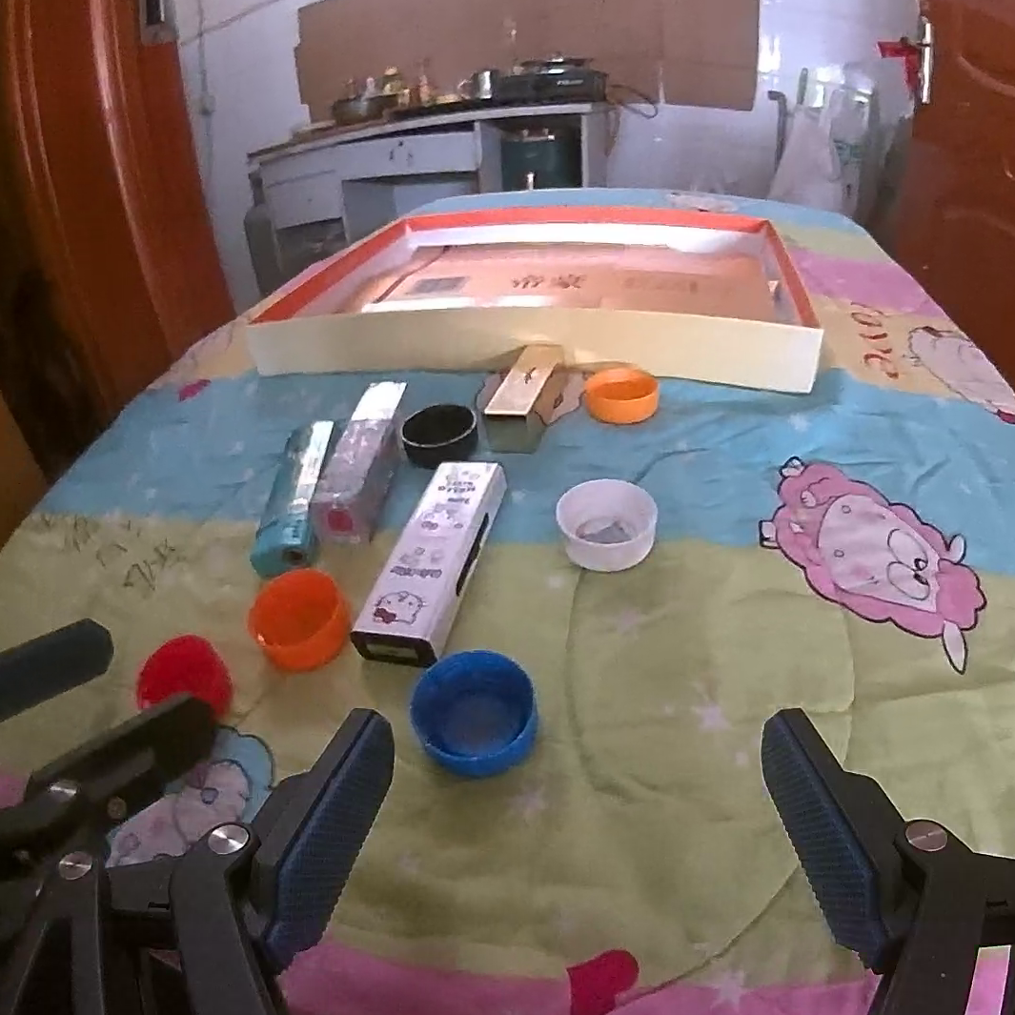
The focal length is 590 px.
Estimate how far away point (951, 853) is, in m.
0.064
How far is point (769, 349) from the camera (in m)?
0.238
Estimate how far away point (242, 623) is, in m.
0.168
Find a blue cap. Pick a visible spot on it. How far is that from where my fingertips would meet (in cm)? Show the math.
Where the fingertips would meet: at (586, 722), depth ≈ 12.9 cm
Blue cap: at (474, 714), depth ≈ 14.2 cm
Ahead = object depth - fingertip depth = 14.2 - 12.9 = 1.3 cm
Right of the fingertips ≈ -2.8 cm
Down from the fingertips ≈ 0.2 cm
Straight-line distance = sqrt(ahead^2 + right^2 + down^2) = sqrt(1.3^2 + (-2.8)^2 + 0.2^2) = 3.1 cm
